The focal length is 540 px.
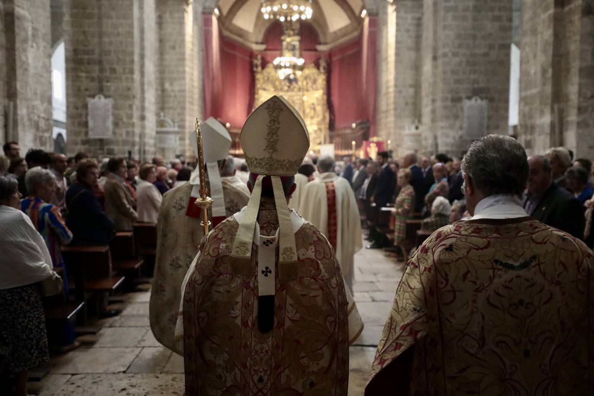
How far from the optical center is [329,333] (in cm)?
222

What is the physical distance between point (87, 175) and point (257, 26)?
23546 millimetres

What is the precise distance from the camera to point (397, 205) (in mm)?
7535

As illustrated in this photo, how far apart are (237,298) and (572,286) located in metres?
1.21

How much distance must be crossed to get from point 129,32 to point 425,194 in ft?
24.9

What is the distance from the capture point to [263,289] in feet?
7.02

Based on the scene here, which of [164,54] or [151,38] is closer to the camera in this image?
[151,38]

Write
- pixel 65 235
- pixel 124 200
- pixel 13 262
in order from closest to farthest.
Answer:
pixel 13 262, pixel 65 235, pixel 124 200

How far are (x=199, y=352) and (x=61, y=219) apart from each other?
98.3 inches

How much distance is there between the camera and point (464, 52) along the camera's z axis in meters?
12.6

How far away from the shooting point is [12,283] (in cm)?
334

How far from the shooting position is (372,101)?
2048cm

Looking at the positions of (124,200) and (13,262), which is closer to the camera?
(13,262)

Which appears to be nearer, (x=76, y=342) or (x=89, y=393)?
(x=89, y=393)

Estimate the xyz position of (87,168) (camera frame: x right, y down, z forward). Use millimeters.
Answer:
(-1907, -265, 4945)

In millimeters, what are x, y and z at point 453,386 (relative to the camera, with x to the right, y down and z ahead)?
(521, 627, 1813)

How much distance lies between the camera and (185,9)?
1722 cm

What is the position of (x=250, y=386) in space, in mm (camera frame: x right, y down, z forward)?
(-184, 746, 2152)

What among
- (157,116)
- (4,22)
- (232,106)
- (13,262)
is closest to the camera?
(13,262)

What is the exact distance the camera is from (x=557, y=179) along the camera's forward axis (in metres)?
4.99

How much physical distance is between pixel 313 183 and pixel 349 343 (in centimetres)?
328

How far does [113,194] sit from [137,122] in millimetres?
6743

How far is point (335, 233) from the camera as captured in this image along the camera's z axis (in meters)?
5.43
